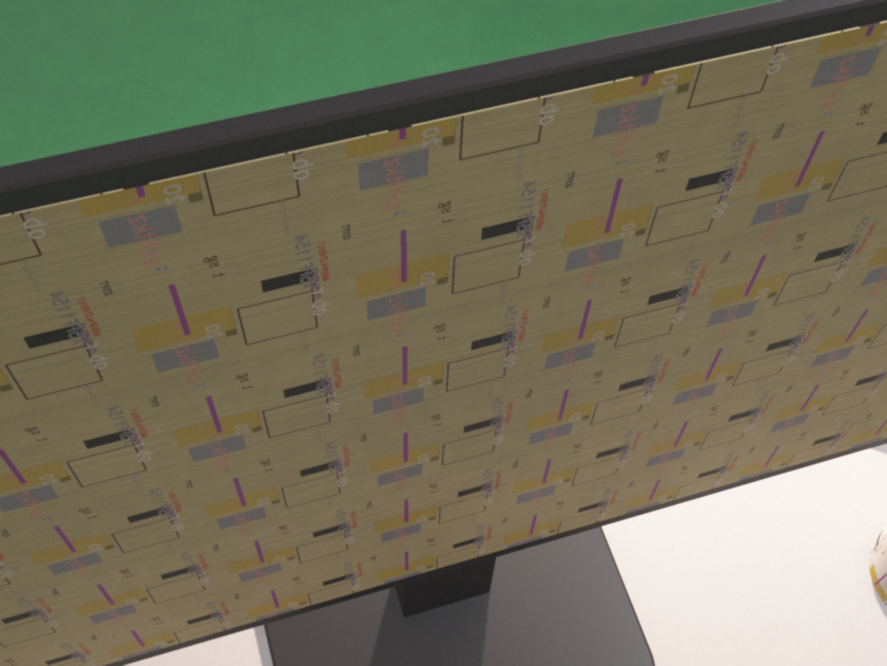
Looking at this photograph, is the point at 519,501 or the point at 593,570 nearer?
the point at 519,501

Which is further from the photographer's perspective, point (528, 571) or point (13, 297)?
point (528, 571)

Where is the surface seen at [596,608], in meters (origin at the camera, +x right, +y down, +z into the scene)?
(0.094, 0.169, 0.700)

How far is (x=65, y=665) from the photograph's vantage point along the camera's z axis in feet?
1.82

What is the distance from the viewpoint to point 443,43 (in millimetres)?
2090

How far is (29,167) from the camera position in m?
0.27

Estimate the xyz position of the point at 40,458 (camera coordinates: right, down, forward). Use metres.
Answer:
(-0.134, 0.042, 0.380)

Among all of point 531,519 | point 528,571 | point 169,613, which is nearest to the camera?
point 169,613

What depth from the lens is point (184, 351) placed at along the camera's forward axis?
352 millimetres

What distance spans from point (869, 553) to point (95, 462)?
1.711ft

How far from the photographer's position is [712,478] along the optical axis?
0.61 metres

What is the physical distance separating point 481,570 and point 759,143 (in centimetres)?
37.4

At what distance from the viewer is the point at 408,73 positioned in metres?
2.05

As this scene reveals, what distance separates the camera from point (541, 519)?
0.59 metres

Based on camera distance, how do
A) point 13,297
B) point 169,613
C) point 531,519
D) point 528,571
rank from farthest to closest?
point 528,571 → point 531,519 → point 169,613 → point 13,297

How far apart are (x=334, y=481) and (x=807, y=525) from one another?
39.7 centimetres

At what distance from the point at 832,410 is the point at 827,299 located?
13.4 cm

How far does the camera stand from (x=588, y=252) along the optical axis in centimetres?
37.5

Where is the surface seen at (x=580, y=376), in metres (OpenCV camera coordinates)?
(0.055, 0.017, 0.454)

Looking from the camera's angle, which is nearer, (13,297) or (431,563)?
(13,297)

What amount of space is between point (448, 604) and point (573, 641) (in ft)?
0.26

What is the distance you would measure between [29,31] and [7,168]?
1.99 metres

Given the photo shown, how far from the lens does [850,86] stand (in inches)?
13.37
